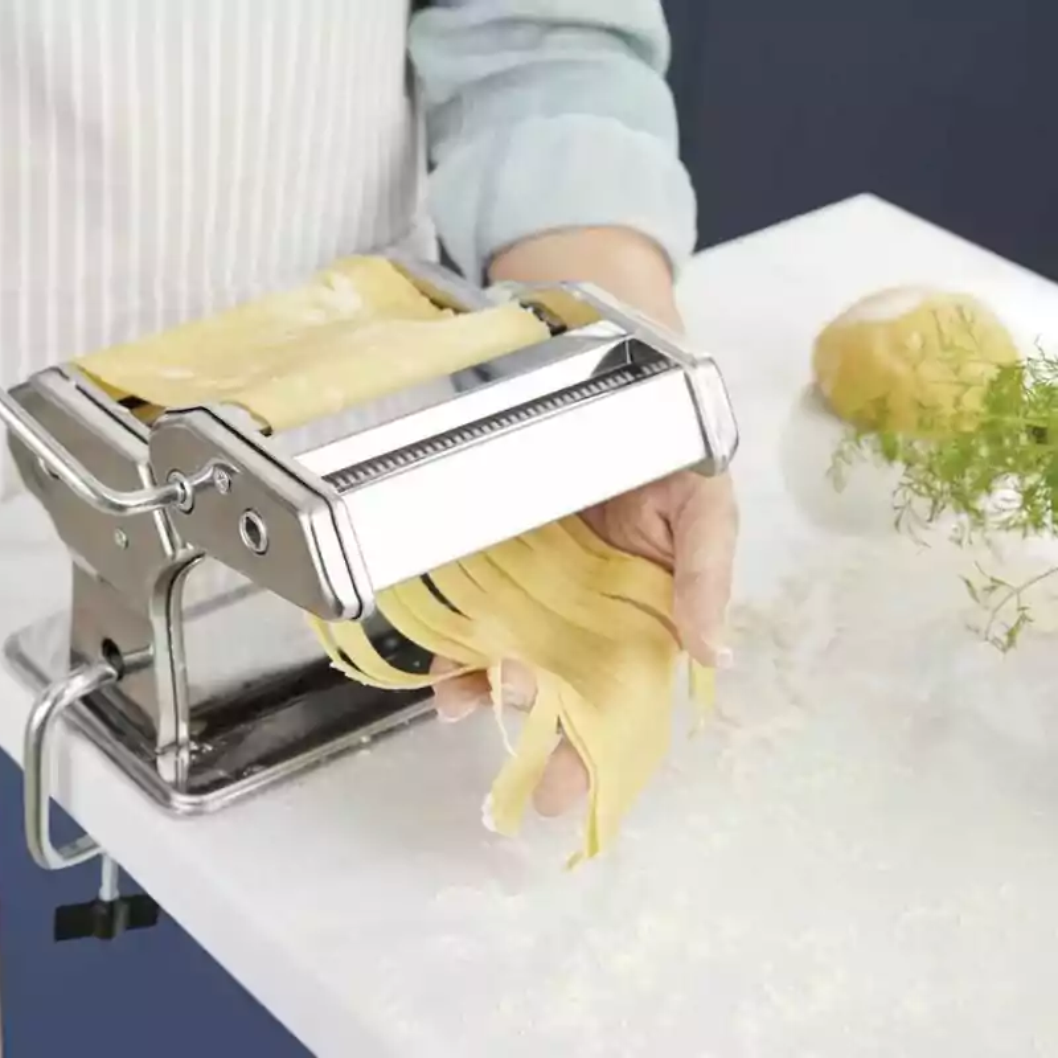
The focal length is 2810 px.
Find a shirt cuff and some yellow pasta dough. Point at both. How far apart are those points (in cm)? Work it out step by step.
Shirt cuff: pixel (560, 188), depth ≈ 103.1 cm
Yellow pasta dough: pixel (470, 595), depth ≈ 87.2 cm
Gap in the image plane ≈ 15.2 cm
Depth gap = 103.1 - 87.2 = 15.9 cm
Straight-line distance = sqrt(gap in the image plane^2 + depth gap^2) = sqrt(15.2^2 + 15.9^2) = 22.0 cm
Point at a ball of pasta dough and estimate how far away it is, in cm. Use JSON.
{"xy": [910, 360], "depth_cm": 103.6}
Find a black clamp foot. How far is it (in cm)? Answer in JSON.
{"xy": [106, 911], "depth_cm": 95.2}
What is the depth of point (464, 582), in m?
0.876
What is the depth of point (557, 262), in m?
1.023
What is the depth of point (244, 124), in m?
1.040
